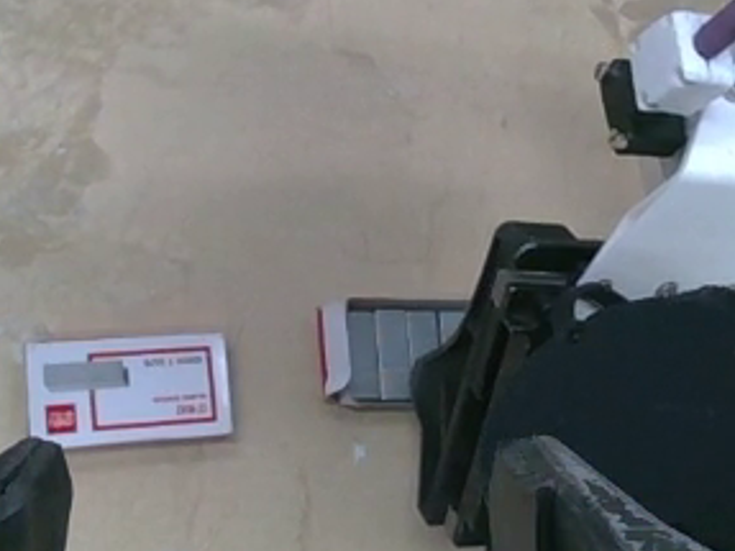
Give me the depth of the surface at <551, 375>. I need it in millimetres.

Depth: 206 millimetres.

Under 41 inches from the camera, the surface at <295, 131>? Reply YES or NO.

YES.

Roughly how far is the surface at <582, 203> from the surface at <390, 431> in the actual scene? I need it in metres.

Approximately 0.134 metres.

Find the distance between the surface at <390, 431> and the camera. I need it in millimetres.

That's 419 millimetres.

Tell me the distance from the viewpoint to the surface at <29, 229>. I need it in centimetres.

39.6 centimetres.

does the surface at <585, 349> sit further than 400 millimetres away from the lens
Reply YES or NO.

NO.

